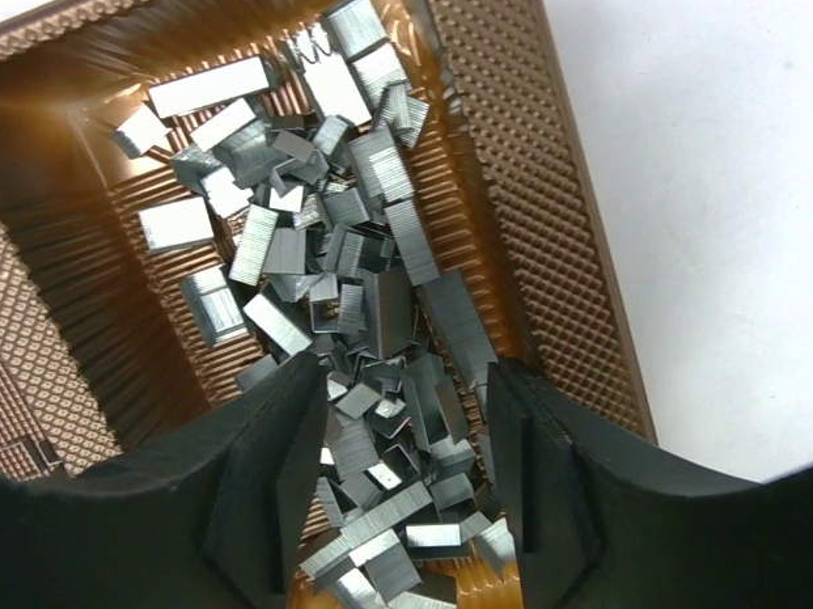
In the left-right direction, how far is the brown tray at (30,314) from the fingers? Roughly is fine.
3 in to the left.
